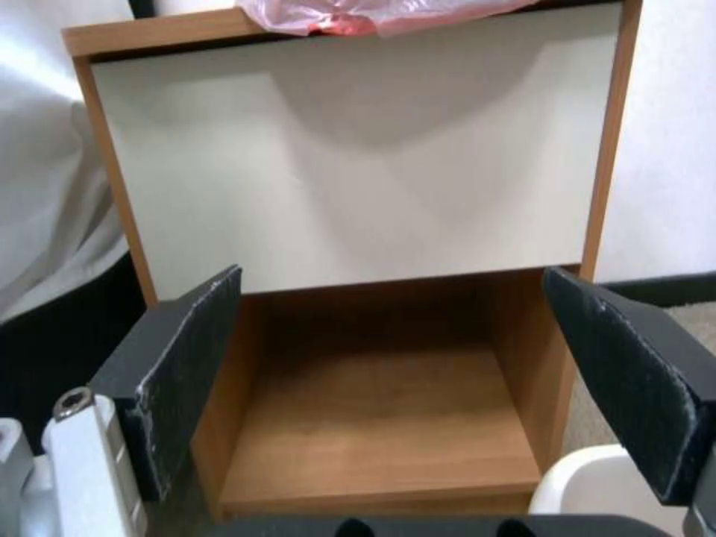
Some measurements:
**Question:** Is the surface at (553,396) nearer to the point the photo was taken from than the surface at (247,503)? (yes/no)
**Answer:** Yes

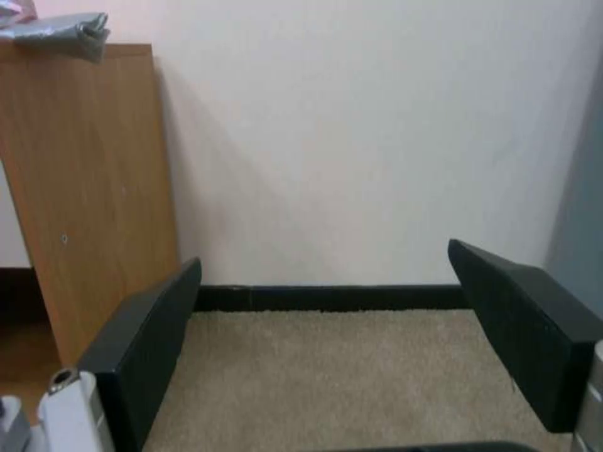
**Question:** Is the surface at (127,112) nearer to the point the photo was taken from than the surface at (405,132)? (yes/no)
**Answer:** Yes

